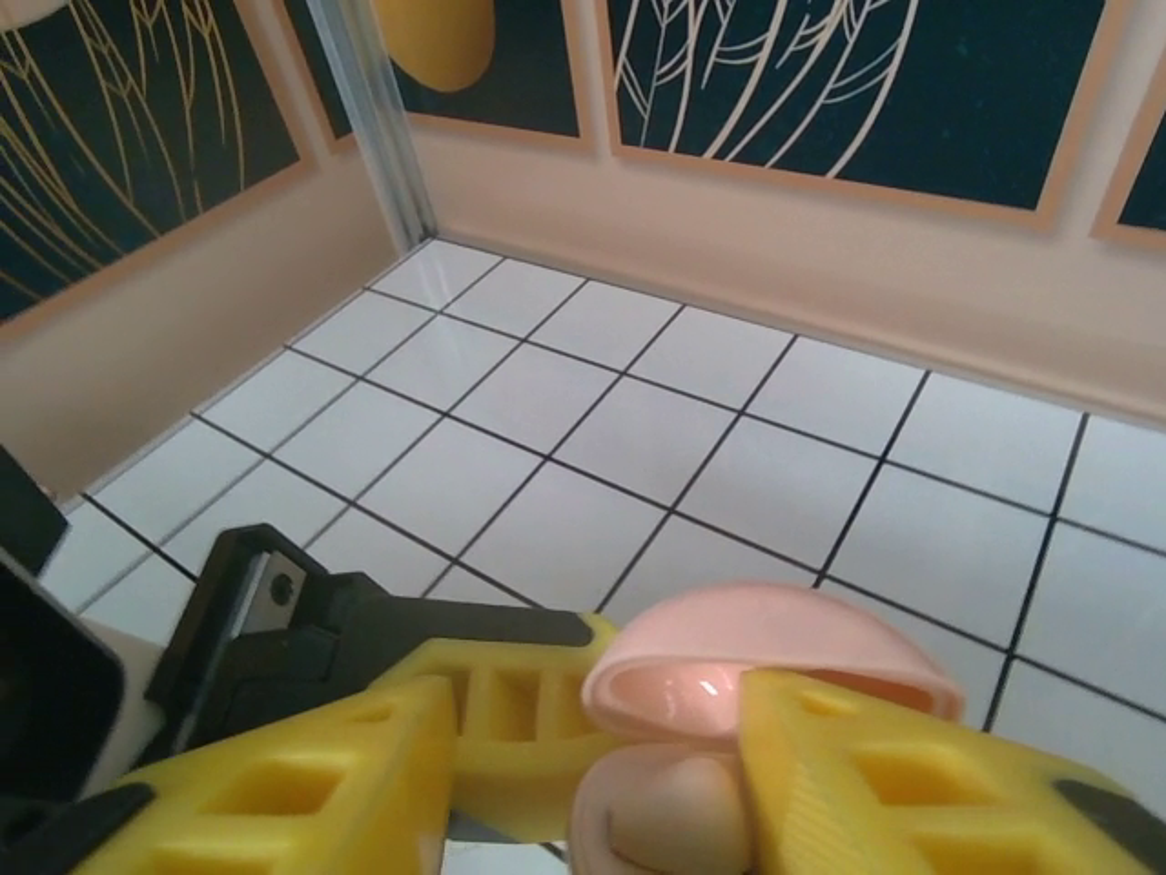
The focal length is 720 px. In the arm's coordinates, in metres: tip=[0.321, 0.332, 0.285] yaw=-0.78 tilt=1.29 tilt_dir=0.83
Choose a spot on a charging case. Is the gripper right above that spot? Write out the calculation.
Charging case: pixel (775, 648)
Spot straight below the gripper: (598, 710)
Gap right in the picture ≈ 0.022 m
Gap up in the picture ≈ 0.002 m
Picture right, in the arm's axes = (cos(yaw), sin(yaw)) = (cos(-0.78), sin(-0.78)) = (0.711, -0.703)
Picture up, in the arm's axes = (-sin(yaw), cos(yaw)) = (0.703, 0.711)
Move = gap right × picture right + gap up × picture up = 0.022 × (0.711, -0.703) + 0.002 × (0.703, 0.711) = (0.017, -0.014) m
Target = tip + move = (0.321, 0.332) + (0.017, -0.014) = (0.338, 0.318) m
Distance to move = √(0.017² + (-0.014)²) = 0.022 m
Lined up (within 0.02 m)? 0.022 ≥ 0.02, so no
